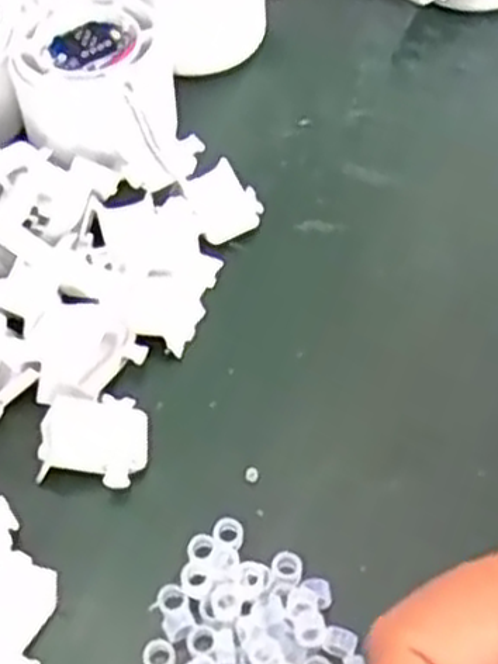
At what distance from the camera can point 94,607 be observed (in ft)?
0.923

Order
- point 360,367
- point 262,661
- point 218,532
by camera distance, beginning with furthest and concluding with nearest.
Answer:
point 360,367 > point 218,532 > point 262,661

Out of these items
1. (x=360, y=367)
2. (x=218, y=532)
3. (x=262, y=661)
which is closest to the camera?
(x=262, y=661)

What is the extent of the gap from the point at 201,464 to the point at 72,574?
0.051m

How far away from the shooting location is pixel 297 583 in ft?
0.923

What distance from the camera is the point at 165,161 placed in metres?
0.351

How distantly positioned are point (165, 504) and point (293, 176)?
14.3 centimetres

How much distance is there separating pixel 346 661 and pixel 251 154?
0.195m

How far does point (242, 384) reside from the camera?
32.7 cm

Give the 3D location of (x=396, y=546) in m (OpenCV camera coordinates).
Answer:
(0.042, 0.062, 0.293)

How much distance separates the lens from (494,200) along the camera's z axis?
1.200ft

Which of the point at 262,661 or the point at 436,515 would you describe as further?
the point at 436,515

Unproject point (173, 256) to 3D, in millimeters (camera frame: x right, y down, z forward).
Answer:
(-26, -26, 345)

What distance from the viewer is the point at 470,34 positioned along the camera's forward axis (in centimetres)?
43.3

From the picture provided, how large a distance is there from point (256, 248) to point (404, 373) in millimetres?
72

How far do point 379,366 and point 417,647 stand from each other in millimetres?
132

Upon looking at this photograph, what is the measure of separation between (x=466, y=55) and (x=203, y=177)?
0.470 ft

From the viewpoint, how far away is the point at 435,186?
0.371 metres

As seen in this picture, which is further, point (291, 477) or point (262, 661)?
point (291, 477)

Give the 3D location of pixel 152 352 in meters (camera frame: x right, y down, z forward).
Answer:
(-0.032, 0.007, 0.328)

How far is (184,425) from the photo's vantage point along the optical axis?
317 millimetres

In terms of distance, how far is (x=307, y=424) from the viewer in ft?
1.038
